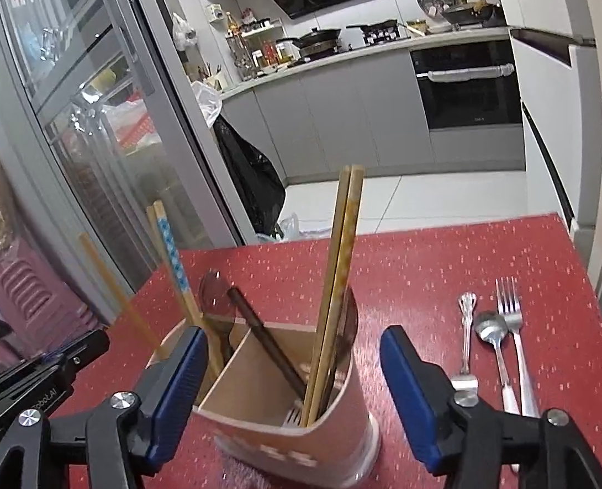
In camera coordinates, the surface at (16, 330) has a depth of one hundred four centimetres.
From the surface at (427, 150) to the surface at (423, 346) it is one hundred sixty-nine centimetres.
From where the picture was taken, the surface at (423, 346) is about thirty-three centimetres away.
